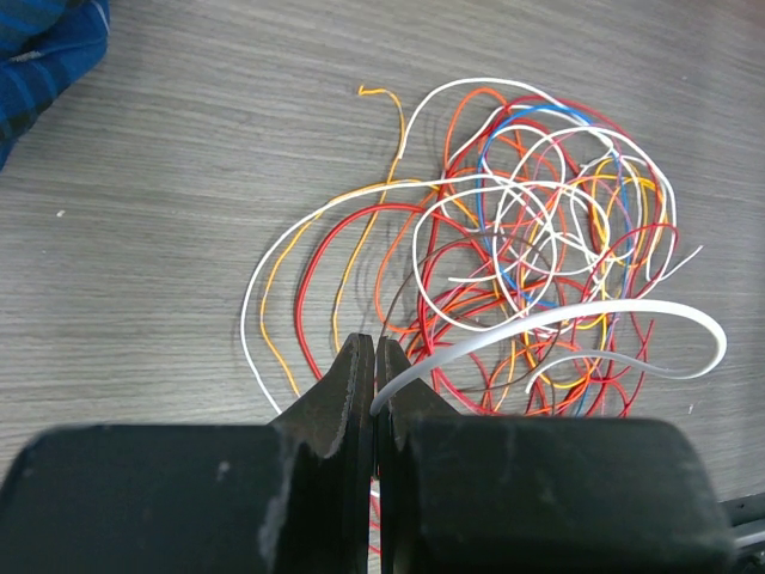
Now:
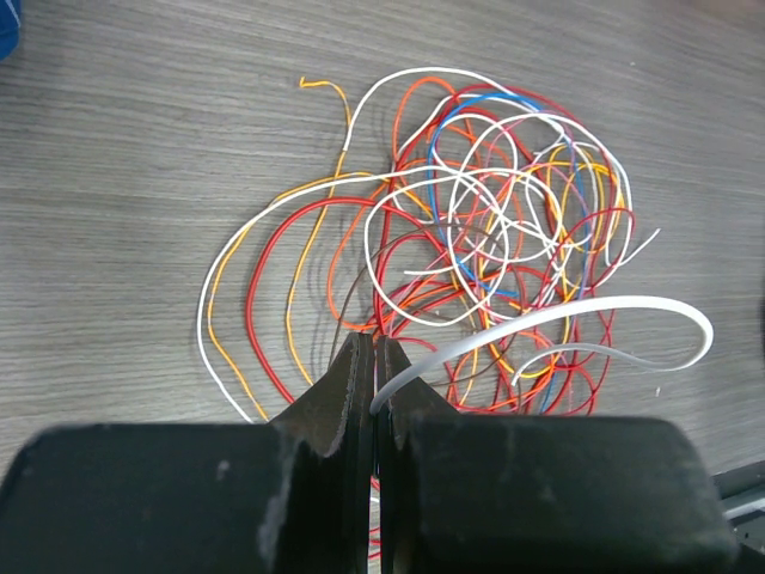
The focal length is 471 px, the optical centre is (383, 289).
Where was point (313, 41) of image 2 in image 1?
[373, 49]
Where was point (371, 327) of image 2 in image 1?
[413, 330]
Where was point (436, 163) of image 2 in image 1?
[485, 172]
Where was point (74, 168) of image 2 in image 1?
[145, 166]
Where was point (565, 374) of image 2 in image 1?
[599, 387]
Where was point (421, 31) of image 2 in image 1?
[477, 42]
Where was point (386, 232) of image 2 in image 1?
[433, 239]
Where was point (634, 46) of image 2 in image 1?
[687, 59]
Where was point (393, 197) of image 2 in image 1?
[442, 205]
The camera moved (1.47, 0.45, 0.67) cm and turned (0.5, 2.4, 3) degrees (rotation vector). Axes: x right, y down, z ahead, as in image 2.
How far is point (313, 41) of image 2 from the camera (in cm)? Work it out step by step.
In image 1: (373, 49)
Lens distortion: small
Corrected for the turn = (373, 49) rotated by (-0.5, -2.4, -3) degrees = (341, 55)
Parallax in x = 341 - 313 = 28 px
Pixels from centre = 341 - 383 = -42 px
Depth = (focal length · move right - pixels from centre · move ahead) / parallax = (471 · 1.47 - (-42) · 0.67) / 28 = (692.37 - (-28.14)) / 28 = 720.51 / 28 = 25.7 cm
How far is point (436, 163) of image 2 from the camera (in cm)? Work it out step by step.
In image 1: (485, 172)
Lens distortion: small
Corrected for the turn = (485, 172) rotated by (-0.5, -2.4, -3) degrees = (458, 173)
Parallax in x = 458 - 436 = 22 px
Pixels from centre = 458 - 383 = 75 px
Depth = (focal length · move right - pixels from centre · move ahead) / parallax = (471 · 1.47 - 75 · 0.67) / 22 = (692.37 - 50.25) / 22 = 642.12 / 22 = 29.2 cm
